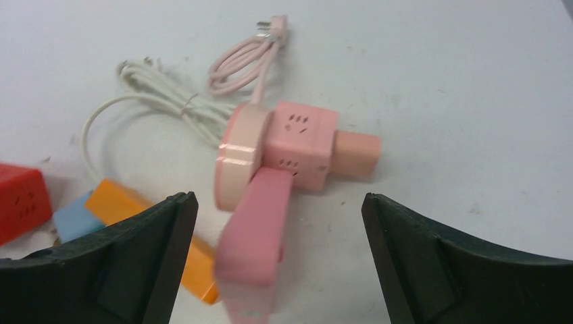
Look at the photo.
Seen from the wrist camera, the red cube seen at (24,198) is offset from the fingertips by 25.3 centimeters to the left.
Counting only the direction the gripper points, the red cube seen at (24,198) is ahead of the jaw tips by 7.4 centimeters.
